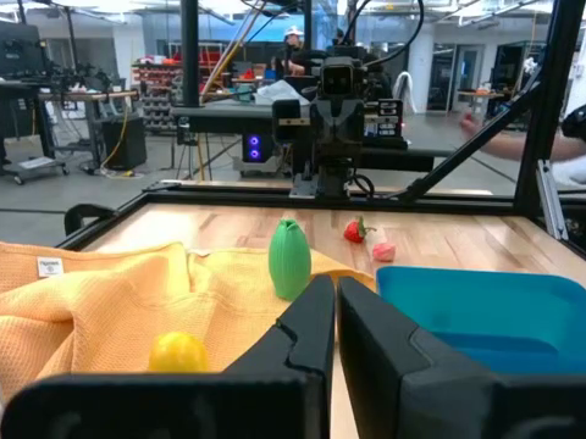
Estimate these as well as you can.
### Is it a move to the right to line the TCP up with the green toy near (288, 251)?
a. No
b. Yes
a

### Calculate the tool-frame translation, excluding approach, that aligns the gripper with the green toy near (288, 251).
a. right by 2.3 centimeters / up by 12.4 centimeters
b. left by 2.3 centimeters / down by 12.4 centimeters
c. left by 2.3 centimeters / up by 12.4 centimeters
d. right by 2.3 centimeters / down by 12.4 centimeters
b

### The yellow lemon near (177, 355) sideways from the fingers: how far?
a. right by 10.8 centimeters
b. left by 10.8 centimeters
b

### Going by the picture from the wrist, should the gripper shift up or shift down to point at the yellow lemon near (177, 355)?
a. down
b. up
a

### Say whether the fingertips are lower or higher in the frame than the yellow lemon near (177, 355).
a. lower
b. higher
b

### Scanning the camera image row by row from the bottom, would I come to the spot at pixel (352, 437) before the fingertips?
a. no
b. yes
b

